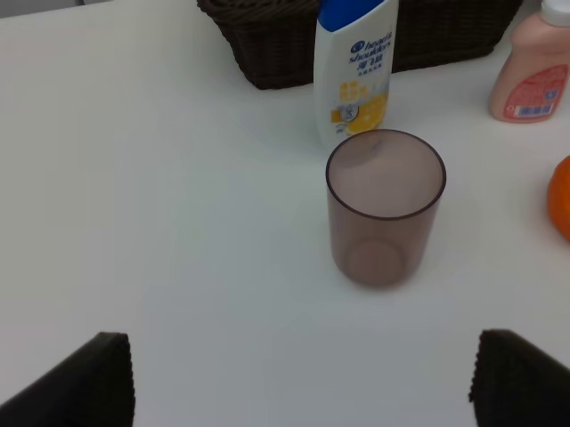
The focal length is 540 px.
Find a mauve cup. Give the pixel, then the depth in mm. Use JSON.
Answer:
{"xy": [384, 206], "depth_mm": 369}

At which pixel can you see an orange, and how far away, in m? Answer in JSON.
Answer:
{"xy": [561, 196], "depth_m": 0.387}

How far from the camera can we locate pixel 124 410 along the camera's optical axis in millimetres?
108

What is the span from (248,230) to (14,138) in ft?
0.791

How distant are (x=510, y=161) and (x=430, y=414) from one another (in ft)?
0.738

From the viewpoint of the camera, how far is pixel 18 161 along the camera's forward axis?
0.479 m

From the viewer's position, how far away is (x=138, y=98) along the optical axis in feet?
1.703

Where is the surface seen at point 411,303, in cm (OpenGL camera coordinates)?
(8.9, -6.5, -38.2)

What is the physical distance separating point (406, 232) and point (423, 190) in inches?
1.76

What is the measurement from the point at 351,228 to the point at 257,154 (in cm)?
16.8

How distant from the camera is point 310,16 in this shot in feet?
1.424

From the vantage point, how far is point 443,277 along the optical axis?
0.392 m

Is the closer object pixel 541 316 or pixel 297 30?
pixel 541 316

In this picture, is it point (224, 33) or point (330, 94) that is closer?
point (330, 94)

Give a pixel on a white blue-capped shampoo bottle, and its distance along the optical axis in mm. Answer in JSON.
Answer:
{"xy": [355, 68], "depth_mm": 367}

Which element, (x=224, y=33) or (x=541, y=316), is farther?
(x=224, y=33)

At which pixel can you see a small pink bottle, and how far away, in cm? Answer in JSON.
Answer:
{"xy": [533, 68], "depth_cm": 42.9}

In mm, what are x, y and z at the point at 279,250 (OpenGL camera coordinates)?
(-4, -30, -413)

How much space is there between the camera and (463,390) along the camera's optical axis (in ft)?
1.130

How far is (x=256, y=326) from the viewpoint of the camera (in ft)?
1.239

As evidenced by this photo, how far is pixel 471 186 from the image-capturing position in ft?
1.443
